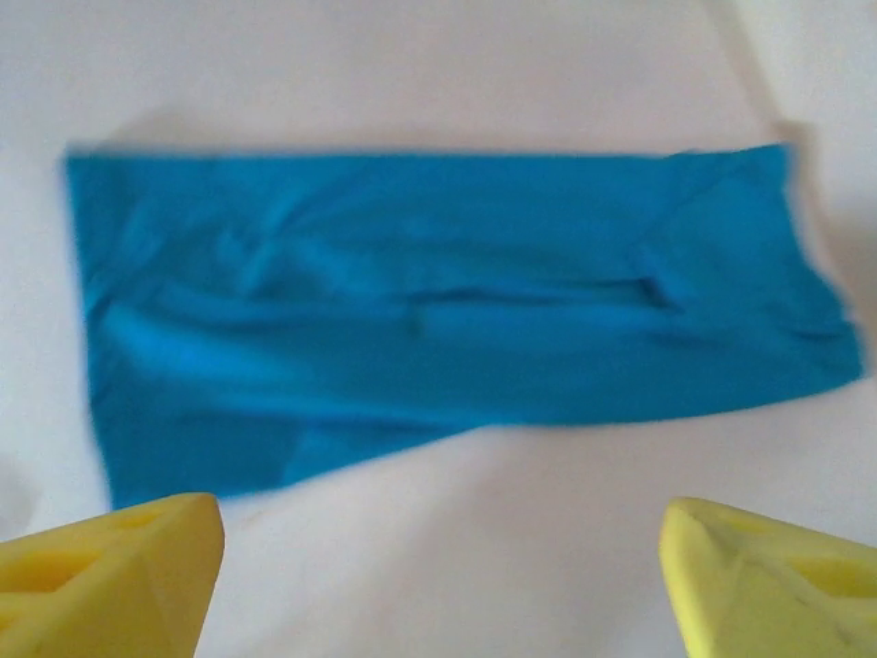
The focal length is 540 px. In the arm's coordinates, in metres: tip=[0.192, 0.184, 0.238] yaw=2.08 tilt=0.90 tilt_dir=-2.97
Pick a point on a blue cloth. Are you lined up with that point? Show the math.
Blue cloth: pixel (303, 315)
Where the gripper would land if lowered straight down: (280, 527)
Gap right in the image ~ 0.000 m
Gap up in the image ~ 0.118 m
Image right, in the arm's axes = (cos(yaw), sin(yaw)) = (cos(2.08), sin(2.08)) = (-0.487, 0.873)
Image up, in the arm's axes = (-sin(yaw), cos(yaw)) = (-0.873, -0.487)
Move = gap right * image right + gap up * image up = 0.000 * (-0.487, 0.873) + 0.118 * (-0.873, -0.487) = (-0.103, -0.057) m
Target = tip + move = (0.192, 0.184) + (-0.103, -0.057) = (0.089, 0.127) m
Length of the move = sqrt((-0.103)**2 + (-0.057)**2) = 0.118 m
Lined up (within 0.02 m)? 0.118 >= 0.02, so no
